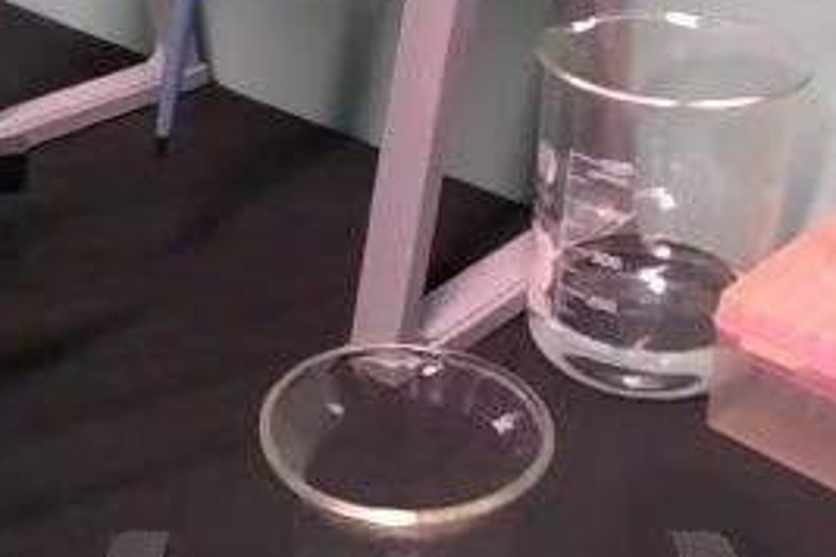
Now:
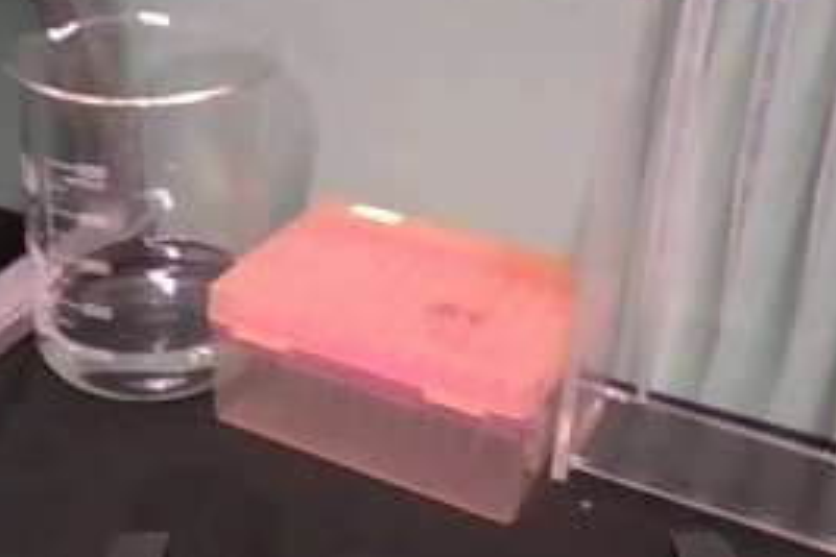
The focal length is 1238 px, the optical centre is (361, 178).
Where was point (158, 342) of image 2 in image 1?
[640, 339]
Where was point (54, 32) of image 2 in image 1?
[577, 26]
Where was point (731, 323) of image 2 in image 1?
out of view
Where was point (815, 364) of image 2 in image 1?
out of view
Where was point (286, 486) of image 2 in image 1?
[783, 506]
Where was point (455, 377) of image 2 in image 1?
out of view
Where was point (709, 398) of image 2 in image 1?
out of view
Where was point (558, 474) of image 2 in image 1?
out of view
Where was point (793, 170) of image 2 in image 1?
out of view
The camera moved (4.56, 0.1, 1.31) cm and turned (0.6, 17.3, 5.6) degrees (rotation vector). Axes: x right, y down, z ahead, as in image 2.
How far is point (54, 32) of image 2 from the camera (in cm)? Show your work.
Same point in image 1: (577, 26)
Lens distortion: small
With the camera's turn undone = (577, 26) rotated by (-0.6, -17.3, -5.6) degrees = (186, 38)
Parallax in x = 186 - 54 = 132 px
Pixels from centre = 186 - 361 = -175 px
Depth = (focal length * move right - pixels from centre * move ahead) / parallax = (1238 * 4.56 - (-175) * 1.31) / 132 = (5645.28 - (-229.25)) / 132 = 5874.53 / 132 = 44.5 cm
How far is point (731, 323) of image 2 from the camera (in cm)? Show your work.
Same point in image 1: out of view, so can't triangulate
Depth: about 42.9 cm
